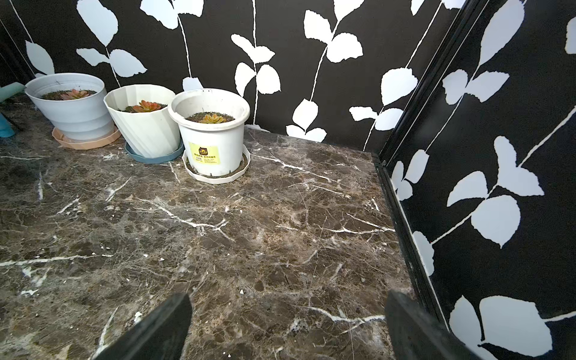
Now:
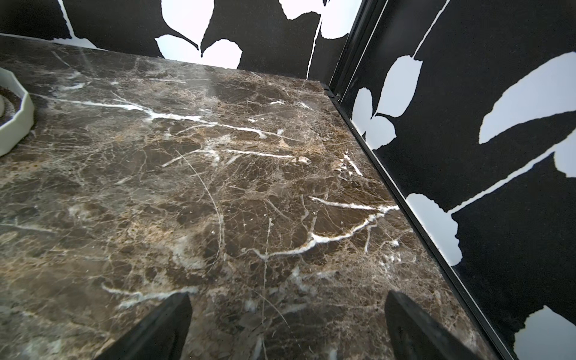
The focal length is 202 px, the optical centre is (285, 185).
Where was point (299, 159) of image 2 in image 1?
[345, 195]
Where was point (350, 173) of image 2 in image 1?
[372, 208]
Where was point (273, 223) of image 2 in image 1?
[327, 218]
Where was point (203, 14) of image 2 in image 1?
[311, 117]
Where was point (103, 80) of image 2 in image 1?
[266, 147]
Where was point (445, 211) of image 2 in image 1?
[429, 242]
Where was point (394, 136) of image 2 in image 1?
[411, 194]
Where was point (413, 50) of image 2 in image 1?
[426, 147]
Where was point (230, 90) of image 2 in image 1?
[317, 155]
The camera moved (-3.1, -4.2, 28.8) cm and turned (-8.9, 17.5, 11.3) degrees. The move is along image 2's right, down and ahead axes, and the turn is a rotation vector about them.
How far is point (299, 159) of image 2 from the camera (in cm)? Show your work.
Same point in image 1: (345, 195)
Lens distortion: small
With the camera's turn undone = (345, 195) rotated by (8.9, -17.5, -11.3) degrees = (280, 158)
Shift in x = 280 - 299 = -19 px
Pixels from centre = 280 - 285 = -5 px
Depth = (focal length * move right - pixels from centre * move ahead) / shift = (202 * (-3.1) - (-5) * 28.8) / (-19) = (-626.2 - (-144)) / (-19) = -482.2 / (-19) = 25.4 cm
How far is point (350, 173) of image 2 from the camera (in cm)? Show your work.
Same point in image 1: (372, 208)
Lens distortion: small
With the camera's turn undone = (372, 208) rotated by (8.9, -17.5, -11.3) degrees = (305, 166)
Shift in x = 305 - 350 = -45 px
Pixels from centre = 305 - 285 = 20 px
Depth = (focal length * move right - pixels from centre * move ahead) / shift = (202 * (-3.1) - 20 * 28.8) / (-45) = (-626.2 - 576) / (-45) = -1202.2 / (-45) = 26.7 cm
